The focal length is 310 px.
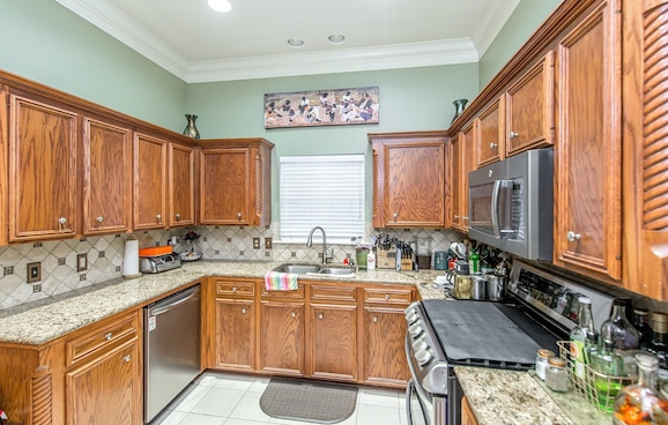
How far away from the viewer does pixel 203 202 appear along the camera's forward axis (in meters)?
3.20

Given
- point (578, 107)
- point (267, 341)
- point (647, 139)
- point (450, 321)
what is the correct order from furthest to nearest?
point (267, 341) → point (450, 321) → point (578, 107) → point (647, 139)

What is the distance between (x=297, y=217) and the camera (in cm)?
341

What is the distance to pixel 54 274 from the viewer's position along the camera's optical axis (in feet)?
6.82

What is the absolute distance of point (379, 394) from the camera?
8.53 ft

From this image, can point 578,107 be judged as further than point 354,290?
No

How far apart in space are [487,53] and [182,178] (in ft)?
10.1

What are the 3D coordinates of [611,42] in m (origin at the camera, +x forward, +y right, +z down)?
(0.94, 0.83, -0.51)

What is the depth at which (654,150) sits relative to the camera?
81 centimetres

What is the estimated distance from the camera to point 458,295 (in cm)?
209

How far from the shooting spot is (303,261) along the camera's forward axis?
3.34 m

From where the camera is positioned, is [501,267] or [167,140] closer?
[501,267]

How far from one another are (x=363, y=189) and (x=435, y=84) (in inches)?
50.4

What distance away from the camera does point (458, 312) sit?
5.92 feet

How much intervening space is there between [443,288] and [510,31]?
1996mm

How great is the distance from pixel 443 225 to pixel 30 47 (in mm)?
3322

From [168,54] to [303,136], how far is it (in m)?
1.58

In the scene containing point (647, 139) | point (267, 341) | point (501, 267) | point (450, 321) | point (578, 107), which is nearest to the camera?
point (647, 139)

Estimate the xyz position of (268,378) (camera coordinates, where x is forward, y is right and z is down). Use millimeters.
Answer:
(2819, -608, 1537)

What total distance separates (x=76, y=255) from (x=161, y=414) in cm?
134

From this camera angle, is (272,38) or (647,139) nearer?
(647,139)

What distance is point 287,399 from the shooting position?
8.19ft

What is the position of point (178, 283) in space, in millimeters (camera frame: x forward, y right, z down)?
(2421, -1243, 568)
